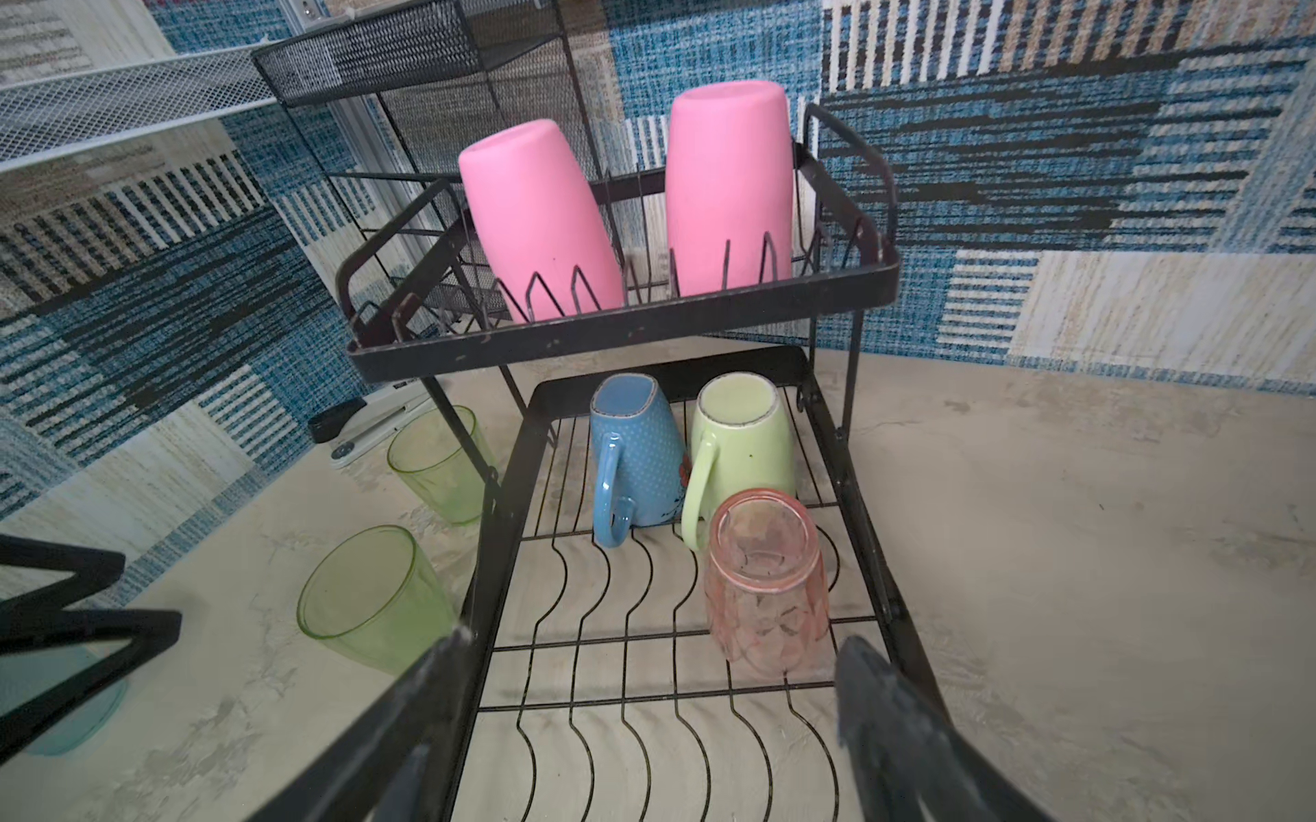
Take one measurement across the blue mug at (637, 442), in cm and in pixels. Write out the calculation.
Real span ≈ 12.6 cm
Edge pixels: (635, 372), (640, 527)
Span in the image = √((640 − 635)² + (527 − 372)²) = 155 px
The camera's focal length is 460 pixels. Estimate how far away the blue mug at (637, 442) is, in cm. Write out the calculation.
Distance = focal length × real span / span in the image = 460 × 12.6 / 155 = 37.4 cm
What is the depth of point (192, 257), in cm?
54.8
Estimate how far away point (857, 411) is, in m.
0.483
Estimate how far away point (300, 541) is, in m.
0.503
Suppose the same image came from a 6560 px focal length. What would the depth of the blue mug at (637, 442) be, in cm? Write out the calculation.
Distance = focal length × real span / span in the image = 6560 × 12.6 / 155 = 533.3 cm
